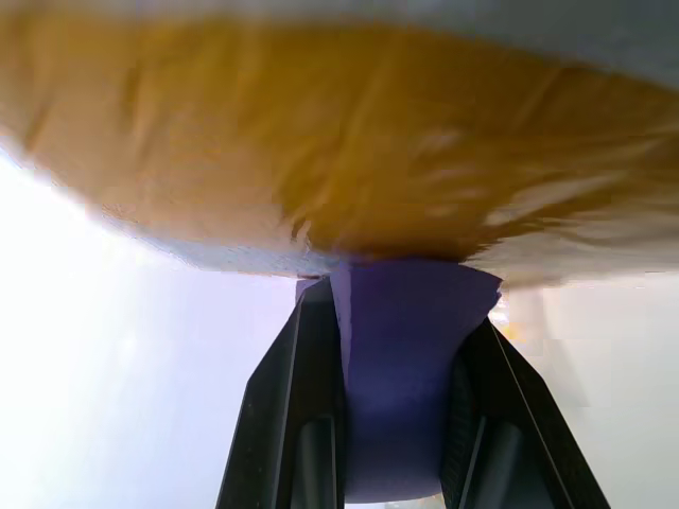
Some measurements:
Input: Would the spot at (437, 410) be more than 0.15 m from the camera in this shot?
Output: Nope.
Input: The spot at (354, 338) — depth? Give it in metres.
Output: About 0.063 m.
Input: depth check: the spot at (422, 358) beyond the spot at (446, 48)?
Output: Yep.
